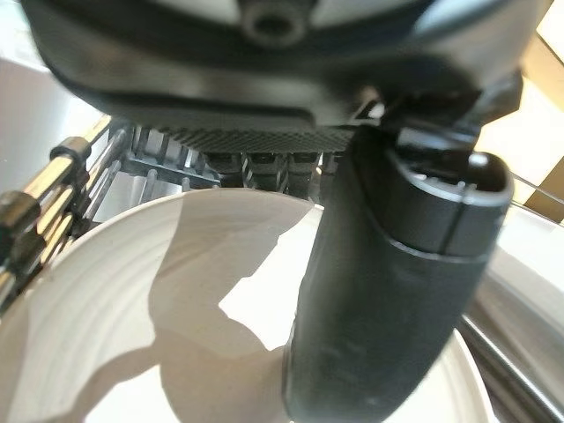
- pixel (22,219) distance from viewpoint: 10 centimetres
- real distance pixel (40,185) to pixel (268,382): 14 centimetres
- pixel (288,365) z-depth: 10 centimetres
